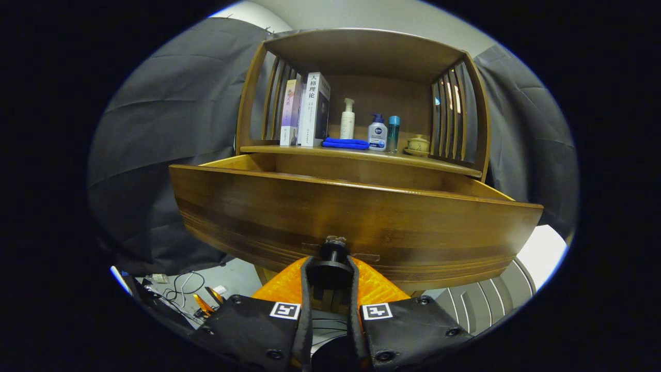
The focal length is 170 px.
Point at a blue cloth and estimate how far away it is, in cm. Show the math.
Location: (345, 143)
Edges: (323, 142), (370, 145)
Apparent size = sqrt((370 - 323)^2 + (145 - 142)^2) = 47 px
True size: about 14.0 cm
Distance = focal length * true size / apparent size = 170 * 14.0 / 47 = 50.6 cm
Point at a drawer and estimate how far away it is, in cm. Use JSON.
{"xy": [356, 217], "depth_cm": 13.8}
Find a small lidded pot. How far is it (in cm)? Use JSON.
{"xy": [419, 144], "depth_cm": 49.8}
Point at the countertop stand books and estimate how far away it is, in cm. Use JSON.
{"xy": [307, 108], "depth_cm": 42.2}
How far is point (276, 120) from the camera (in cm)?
46.4
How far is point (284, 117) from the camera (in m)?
0.430
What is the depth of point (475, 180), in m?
0.256
